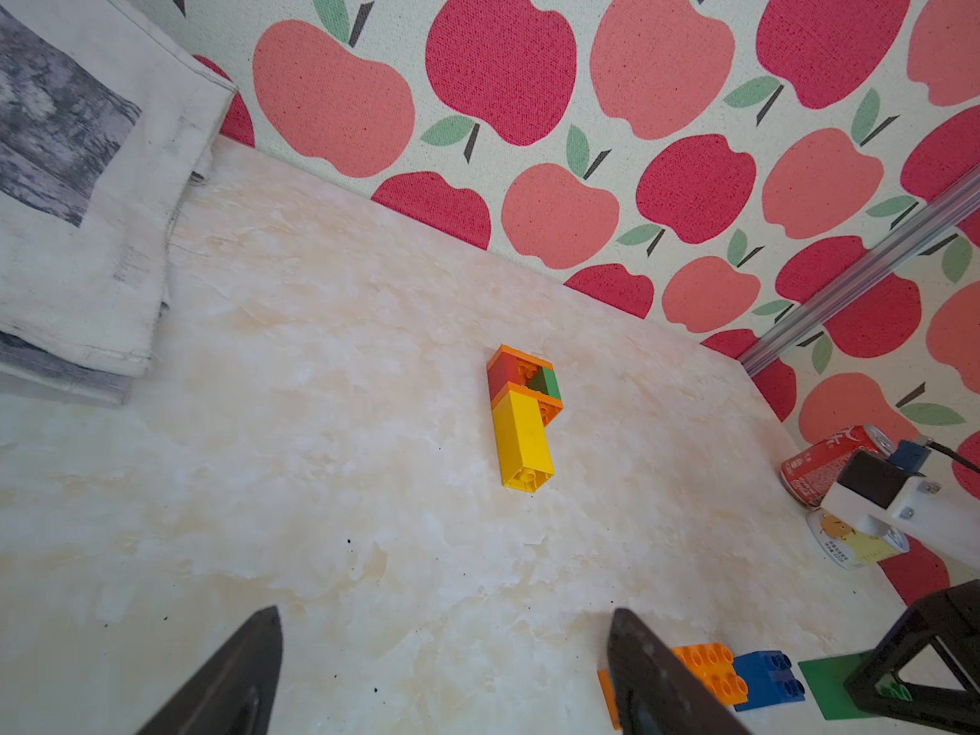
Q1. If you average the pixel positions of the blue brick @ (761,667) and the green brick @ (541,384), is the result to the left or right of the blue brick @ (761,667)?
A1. left

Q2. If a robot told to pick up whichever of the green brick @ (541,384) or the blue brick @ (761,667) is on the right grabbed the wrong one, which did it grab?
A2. the green brick

